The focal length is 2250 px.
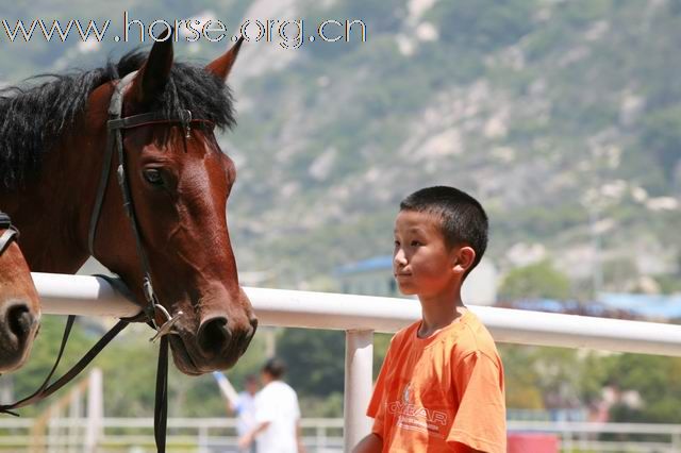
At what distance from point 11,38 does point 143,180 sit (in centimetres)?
277

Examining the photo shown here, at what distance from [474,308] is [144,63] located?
1.37m

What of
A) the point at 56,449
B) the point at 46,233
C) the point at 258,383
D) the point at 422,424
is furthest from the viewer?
the point at 56,449

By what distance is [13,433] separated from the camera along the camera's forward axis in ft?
242

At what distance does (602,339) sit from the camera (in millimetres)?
5759

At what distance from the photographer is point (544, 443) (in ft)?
17.5

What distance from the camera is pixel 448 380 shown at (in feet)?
14.9

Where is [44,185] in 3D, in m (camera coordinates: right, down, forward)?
(-0.79, -0.11, 6.01)

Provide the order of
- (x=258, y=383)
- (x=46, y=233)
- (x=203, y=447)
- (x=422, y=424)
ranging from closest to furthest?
(x=422, y=424)
(x=46, y=233)
(x=258, y=383)
(x=203, y=447)

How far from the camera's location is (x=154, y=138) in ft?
18.6

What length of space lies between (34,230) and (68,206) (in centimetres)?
11

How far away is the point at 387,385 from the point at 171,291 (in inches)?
30.4

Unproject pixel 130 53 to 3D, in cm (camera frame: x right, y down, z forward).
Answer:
(-59, -49, 636)

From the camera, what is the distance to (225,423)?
112ft

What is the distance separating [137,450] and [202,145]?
44.8 m

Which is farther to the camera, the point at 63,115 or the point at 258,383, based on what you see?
the point at 258,383

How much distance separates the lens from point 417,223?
15.6 feet

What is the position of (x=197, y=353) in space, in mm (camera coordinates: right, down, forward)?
(-326, 290, 5137)

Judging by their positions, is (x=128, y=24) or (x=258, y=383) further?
(x=258, y=383)

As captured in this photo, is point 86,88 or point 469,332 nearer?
point 469,332

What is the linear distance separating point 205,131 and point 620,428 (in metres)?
36.5

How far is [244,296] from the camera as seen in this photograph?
5151 mm

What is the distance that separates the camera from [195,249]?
5385 millimetres
